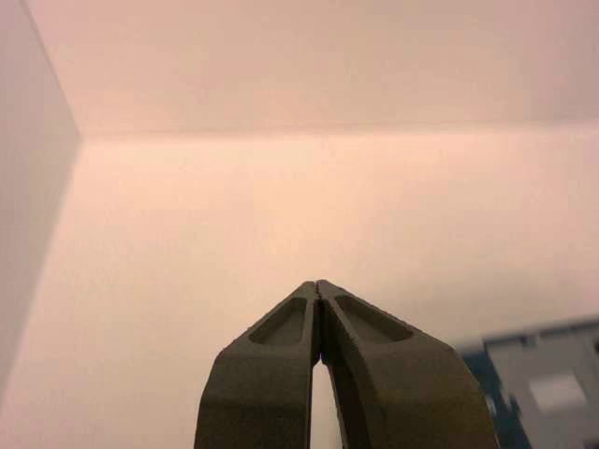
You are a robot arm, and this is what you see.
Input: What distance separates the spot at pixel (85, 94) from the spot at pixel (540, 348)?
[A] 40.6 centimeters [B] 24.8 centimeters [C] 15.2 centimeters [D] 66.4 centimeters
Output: D
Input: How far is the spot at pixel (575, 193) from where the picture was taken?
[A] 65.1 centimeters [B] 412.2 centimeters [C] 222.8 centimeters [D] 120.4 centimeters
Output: A
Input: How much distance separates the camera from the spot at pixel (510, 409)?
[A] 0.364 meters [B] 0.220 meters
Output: A
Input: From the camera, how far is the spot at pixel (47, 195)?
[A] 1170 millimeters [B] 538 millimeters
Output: B
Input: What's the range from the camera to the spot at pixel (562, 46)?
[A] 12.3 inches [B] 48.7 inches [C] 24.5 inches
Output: C
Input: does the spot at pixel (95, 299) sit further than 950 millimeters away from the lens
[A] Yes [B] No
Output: B
